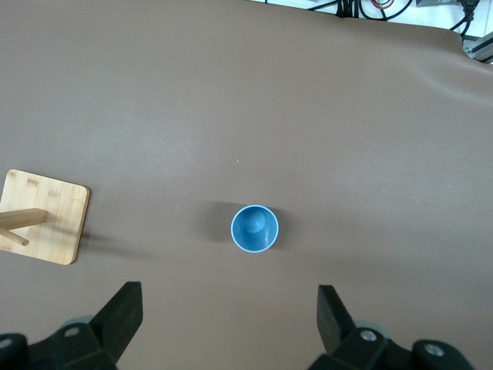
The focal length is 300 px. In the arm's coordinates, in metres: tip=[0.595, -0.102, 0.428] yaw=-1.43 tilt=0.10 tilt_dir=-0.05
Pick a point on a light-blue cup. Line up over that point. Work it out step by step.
Light-blue cup: pixel (254, 225)
Going straight down, the gripper lands at: (240, 222)
Gap right in the picture ≈ 0.028 m
Gap up in the picture ≈ -0.006 m
Picture right, in the arm's axes = (cos(yaw), sin(yaw)) = (cos(-1.43), sin(-1.43)) = (0.140, -0.990)
Picture up, in the arm's axes = (-sin(yaw), cos(yaw)) = (0.990, 0.140)
Move = gap right · picture right + gap up · picture up = 0.028 · (0.140, -0.990) + (-0.006) · (0.990, 0.140) = (-0.002, -0.029) m
New position = tip + move = (0.595, -0.102) + (-0.002, -0.029) = (0.593, -0.131) m
Length of the move = √((-0.002)² + (-0.029)²) = 0.029 m
Lined up already (within 0.02 m)? 0.029 ≥ 0.02, so no
